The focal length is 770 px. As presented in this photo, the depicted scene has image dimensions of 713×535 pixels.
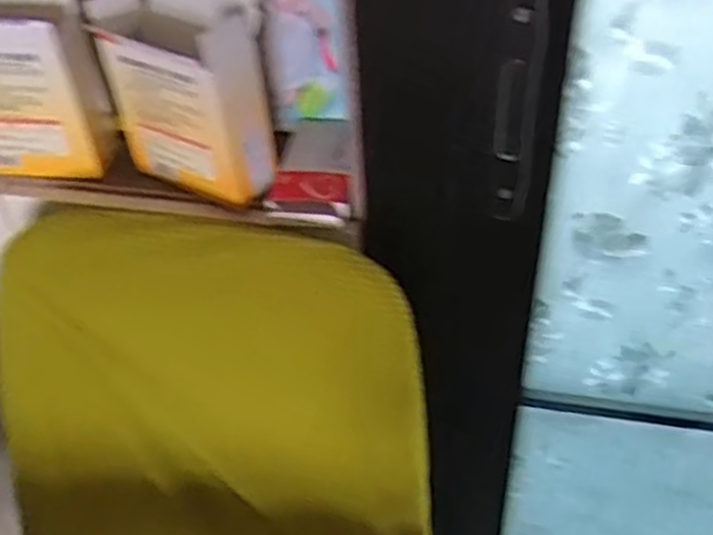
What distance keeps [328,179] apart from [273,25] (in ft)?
0.518

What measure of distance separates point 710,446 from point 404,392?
42.3 cm

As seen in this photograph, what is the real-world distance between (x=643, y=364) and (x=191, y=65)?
54.7 cm

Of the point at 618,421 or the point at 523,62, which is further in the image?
the point at 618,421

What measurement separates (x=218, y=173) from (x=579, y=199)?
0.323m

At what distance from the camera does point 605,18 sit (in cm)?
56.5

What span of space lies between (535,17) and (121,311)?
0.423 metres

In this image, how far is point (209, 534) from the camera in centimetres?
84.1

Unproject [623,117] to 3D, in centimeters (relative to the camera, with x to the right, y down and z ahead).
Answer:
(21.9, -12.3, 62.1)

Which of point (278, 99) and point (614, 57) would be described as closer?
point (614, 57)

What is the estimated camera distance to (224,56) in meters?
0.607

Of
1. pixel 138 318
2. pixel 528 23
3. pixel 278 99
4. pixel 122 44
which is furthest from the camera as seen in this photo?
pixel 278 99

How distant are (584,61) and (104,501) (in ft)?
2.088

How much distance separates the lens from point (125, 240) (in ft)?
2.204

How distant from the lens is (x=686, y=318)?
2.469 feet

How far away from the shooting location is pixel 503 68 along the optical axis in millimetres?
590

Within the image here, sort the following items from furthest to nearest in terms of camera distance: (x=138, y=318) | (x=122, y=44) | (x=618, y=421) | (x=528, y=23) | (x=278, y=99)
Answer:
(x=618, y=421) → (x=278, y=99) → (x=138, y=318) → (x=122, y=44) → (x=528, y=23)

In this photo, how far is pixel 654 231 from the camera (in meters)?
0.693

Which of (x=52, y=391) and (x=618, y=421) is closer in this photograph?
(x=52, y=391)

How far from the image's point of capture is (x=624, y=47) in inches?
22.78

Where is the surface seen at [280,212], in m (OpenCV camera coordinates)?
(-0.066, -0.048, 0.677)

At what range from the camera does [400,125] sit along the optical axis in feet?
2.058

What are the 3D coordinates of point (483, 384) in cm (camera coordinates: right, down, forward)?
(14.4, 13.2, 87.4)
